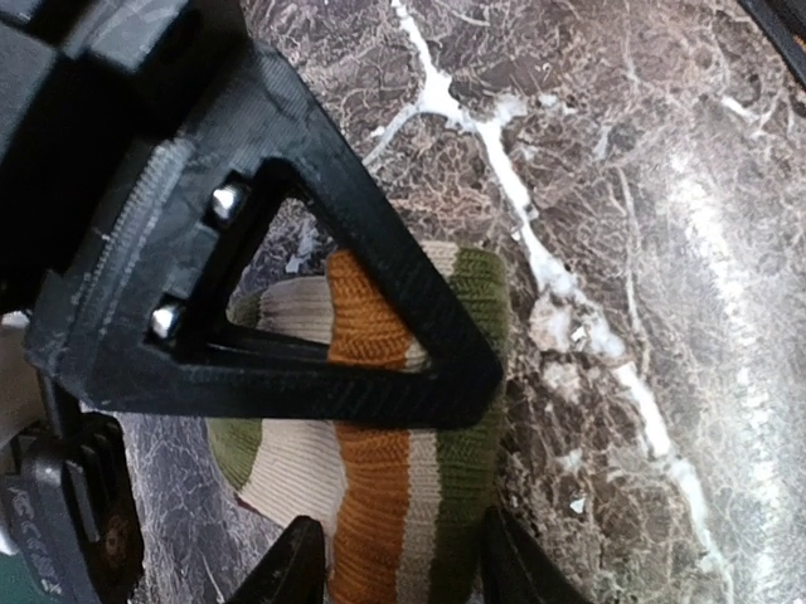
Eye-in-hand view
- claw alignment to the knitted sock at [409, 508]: 1 millimetre right, then 14 millimetres up
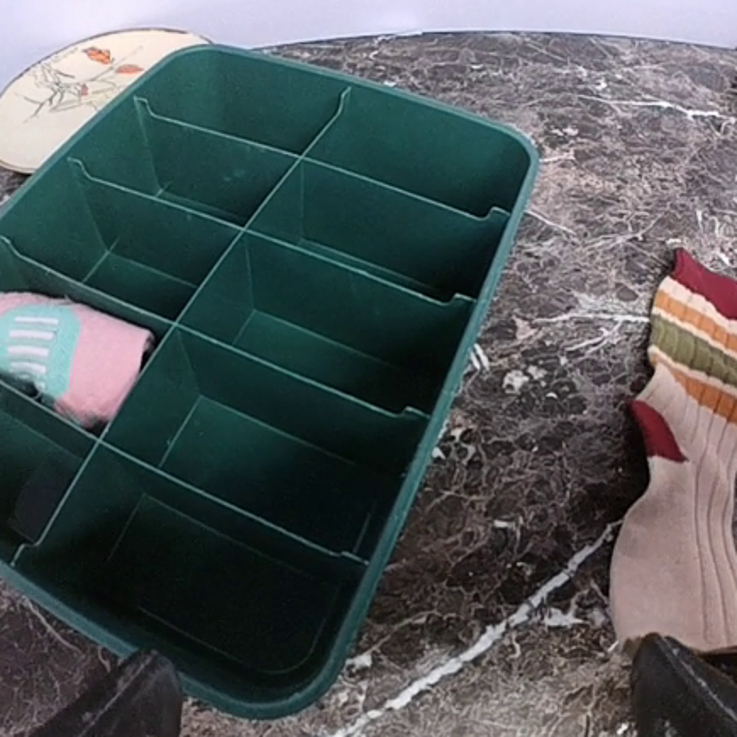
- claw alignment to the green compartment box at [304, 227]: 58 millimetres left, then 30 millimetres up
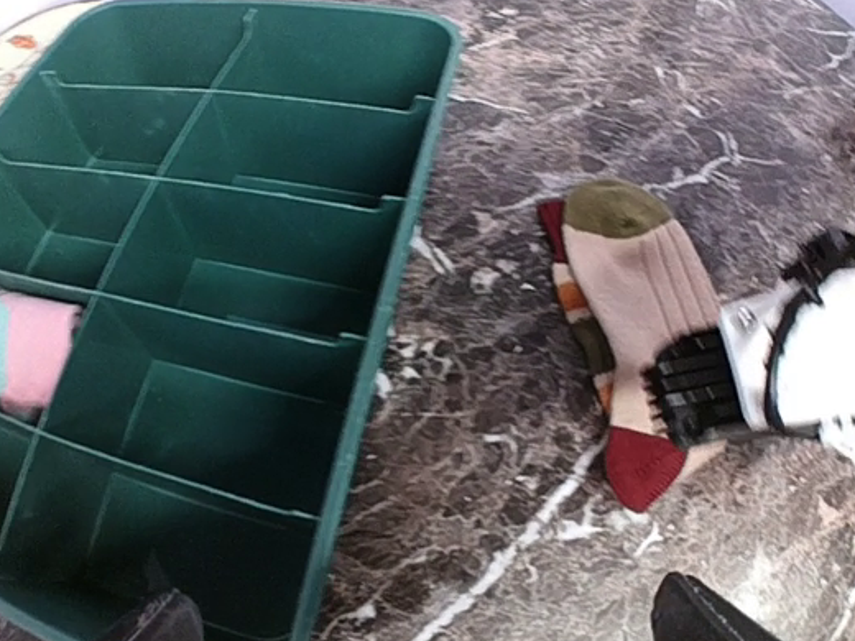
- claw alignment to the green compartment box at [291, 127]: 65 millimetres left, then 68 millimetres up
